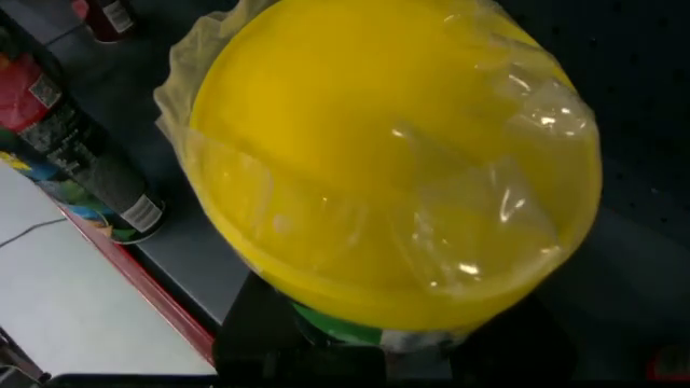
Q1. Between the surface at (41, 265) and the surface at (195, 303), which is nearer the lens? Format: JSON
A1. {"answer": "surface at (195, 303)"}

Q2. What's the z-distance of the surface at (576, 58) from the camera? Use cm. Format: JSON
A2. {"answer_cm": 24.8}

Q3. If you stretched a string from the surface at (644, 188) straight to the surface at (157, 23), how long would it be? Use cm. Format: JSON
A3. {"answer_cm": 59.5}

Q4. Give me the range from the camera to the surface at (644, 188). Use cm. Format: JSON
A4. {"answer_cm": 28.7}

